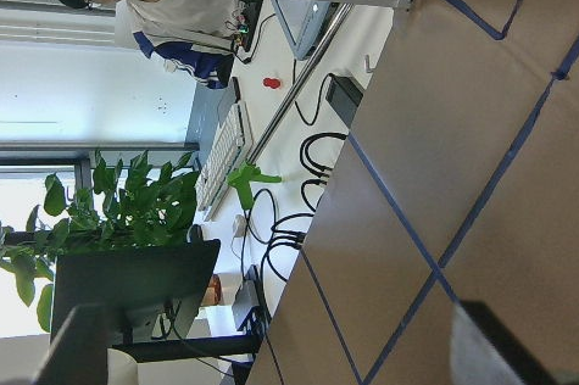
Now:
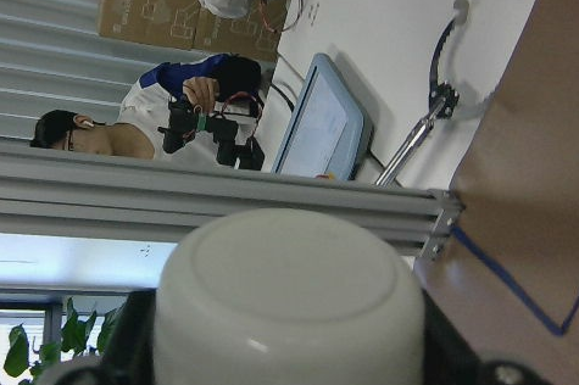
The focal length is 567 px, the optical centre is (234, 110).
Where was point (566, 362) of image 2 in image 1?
[502, 59]
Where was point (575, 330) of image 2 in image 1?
[512, 31]
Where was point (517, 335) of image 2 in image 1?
[468, 51]
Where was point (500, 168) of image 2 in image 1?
out of view
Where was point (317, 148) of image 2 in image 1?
out of view
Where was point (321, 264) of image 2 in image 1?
out of view
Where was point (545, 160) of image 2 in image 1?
out of view
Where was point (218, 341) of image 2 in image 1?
out of view
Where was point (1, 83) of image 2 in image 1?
out of view
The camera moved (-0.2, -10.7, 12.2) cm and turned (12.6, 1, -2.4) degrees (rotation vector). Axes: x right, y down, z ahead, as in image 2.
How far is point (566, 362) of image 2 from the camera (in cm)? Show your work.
In image 1: (502, 59)
Lens distortion: small
Without the rotation = (502, 59) rotated by (-12.6, -1, 2.4) degrees = (491, 195)
Parallax in y = 195 − 362 = -167 px
Pixels from centre = 195 − 110 = 85 px
Depth = (focal length × move down − pixels from centre × move ahead) ÷ parallax = (567 × (-10.7) − 85 × 12.2) ÷ (-167) = (-6066.9 − 1037) ÷ (-167) = -7103.9 ÷ (-167) = 42.5 cm
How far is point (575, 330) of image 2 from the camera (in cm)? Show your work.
In image 1: (512, 31)
Lens distortion: small
Without the rotation = (512, 31) rotated by (-12.6, -1, 2.4) degrees = (499, 168)
Parallax in y = 168 − 330 = -162 px
Pixels from centre = 168 − 110 = 58 px
Depth = (focal length × move down − pixels from centre × move ahead) ÷ parallax = (567 × (-10.7) − 58 × 12.2) ÷ (-162) = (-6066.9 − 707.6) ÷ (-162) = -6774.5 ÷ (-162) = 41.8 cm
